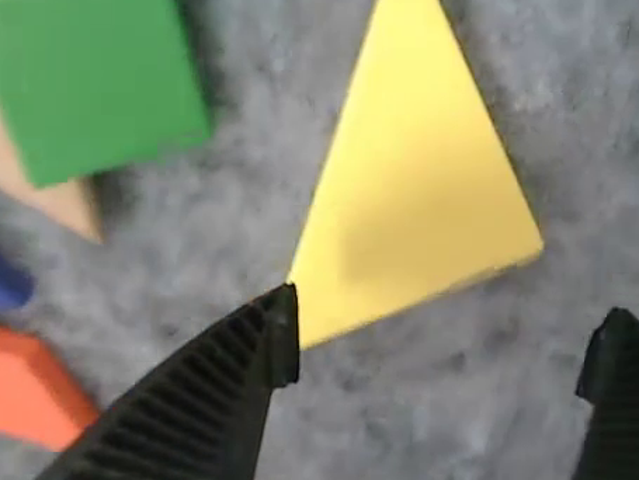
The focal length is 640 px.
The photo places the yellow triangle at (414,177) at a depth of 5.3 inches.
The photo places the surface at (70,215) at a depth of 5.4 inches.
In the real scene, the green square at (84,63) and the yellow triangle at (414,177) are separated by 2.7 inches, point to point.
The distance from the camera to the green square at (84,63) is 4.6 inches.
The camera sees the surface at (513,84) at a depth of 4.9 inches.
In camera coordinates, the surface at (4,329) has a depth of 6.3 inches.
